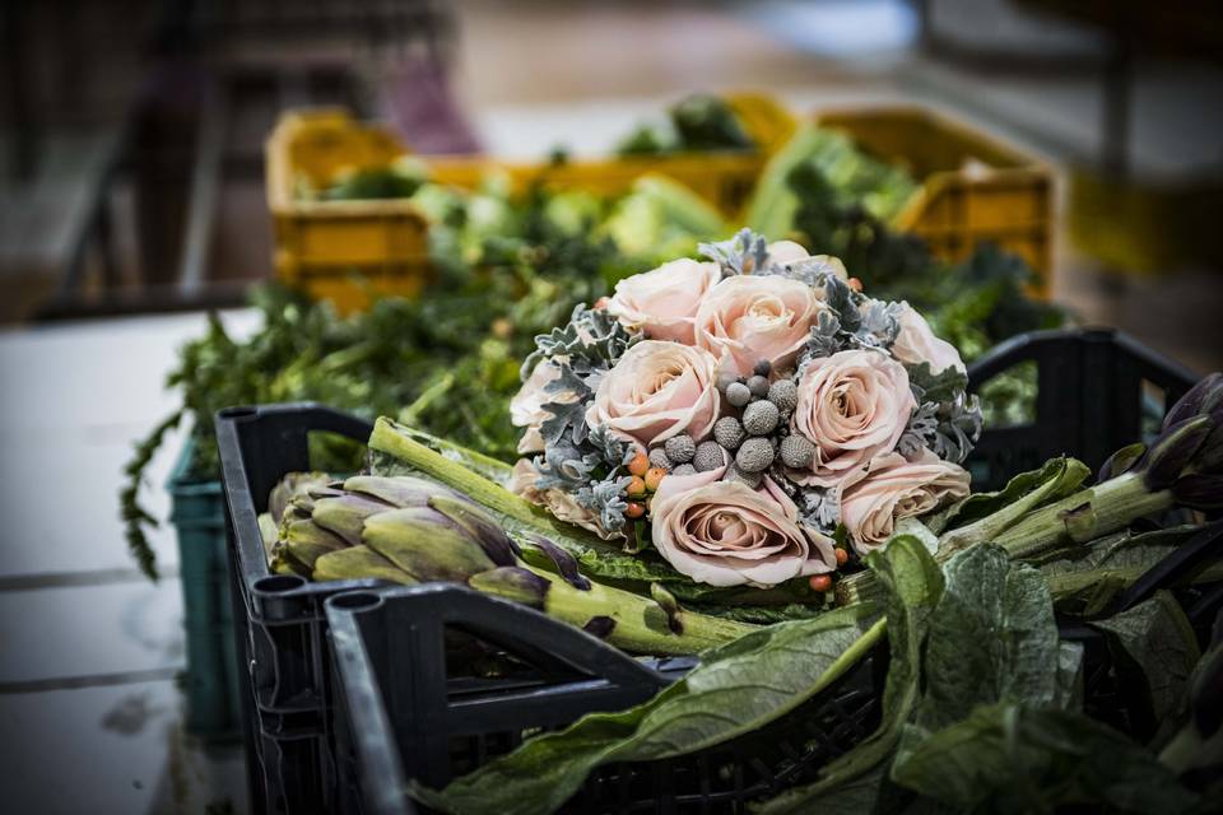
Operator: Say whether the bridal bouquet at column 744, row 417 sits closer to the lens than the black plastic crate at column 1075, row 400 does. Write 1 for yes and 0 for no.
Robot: 1
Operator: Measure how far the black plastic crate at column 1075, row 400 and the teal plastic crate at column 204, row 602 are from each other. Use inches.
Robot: 20.7 inches
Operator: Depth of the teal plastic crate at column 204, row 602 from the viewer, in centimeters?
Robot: 133.1 centimeters
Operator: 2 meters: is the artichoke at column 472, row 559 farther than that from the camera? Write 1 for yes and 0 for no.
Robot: 0
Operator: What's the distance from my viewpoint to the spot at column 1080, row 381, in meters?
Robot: 1.249 meters
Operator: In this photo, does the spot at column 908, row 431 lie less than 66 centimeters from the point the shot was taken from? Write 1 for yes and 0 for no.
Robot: 0
